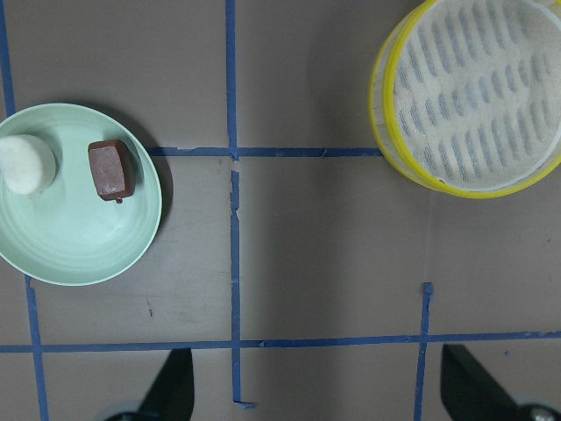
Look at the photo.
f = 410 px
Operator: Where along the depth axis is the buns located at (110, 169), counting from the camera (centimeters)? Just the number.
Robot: 42.2
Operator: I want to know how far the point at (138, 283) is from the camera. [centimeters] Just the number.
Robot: 49.1
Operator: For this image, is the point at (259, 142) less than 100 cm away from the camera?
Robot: yes
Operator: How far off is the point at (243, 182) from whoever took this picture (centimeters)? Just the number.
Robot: 47.6
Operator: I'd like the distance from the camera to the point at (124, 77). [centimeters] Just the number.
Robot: 44.7
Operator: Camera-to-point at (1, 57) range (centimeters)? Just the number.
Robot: 43.5
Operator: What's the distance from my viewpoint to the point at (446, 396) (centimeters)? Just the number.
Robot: 14.1
